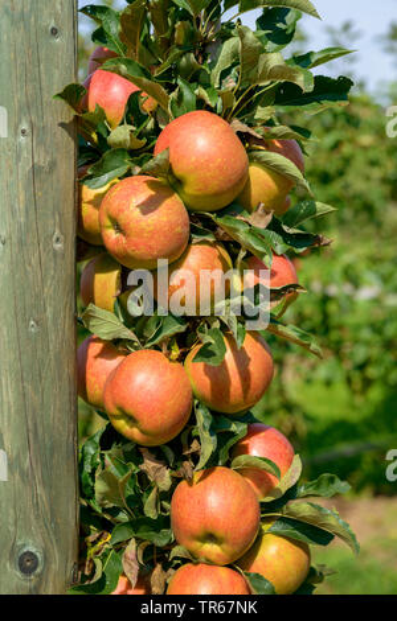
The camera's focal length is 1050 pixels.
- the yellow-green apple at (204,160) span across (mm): 82
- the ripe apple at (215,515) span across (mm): 72
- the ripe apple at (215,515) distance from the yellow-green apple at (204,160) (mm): 288
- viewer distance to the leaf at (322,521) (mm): 881
